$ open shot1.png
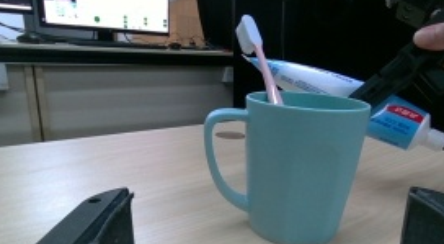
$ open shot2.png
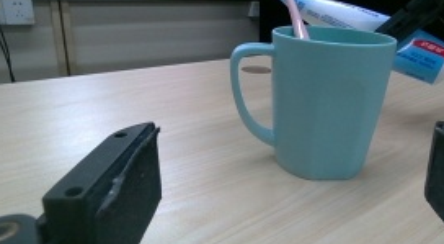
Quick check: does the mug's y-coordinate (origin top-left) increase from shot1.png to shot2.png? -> no
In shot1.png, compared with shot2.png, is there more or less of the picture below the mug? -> less
